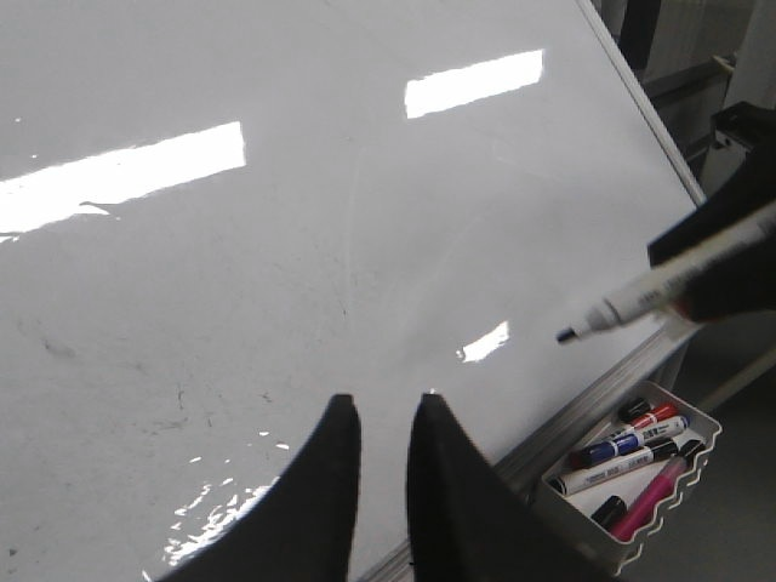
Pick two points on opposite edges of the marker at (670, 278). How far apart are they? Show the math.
Physical size ≈ 1.3 cm
Endpoints: (663, 264), (679, 294)
Apparent size = √((679 − 663)² + (294 − 264)²) = 34 px
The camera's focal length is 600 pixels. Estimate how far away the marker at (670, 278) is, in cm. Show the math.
Depth = focal length × physical size ÷ apparent size = 600 × 1.3 ÷ 34 = 22.9 cm
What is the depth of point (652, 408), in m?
0.620
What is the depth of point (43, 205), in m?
0.241
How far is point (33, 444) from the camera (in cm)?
21.3
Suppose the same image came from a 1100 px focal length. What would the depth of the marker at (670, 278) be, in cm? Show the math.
Depth = focal length × physical size ÷ apparent size = 1100 × 1.3 ÷ 34 = 42.1 cm
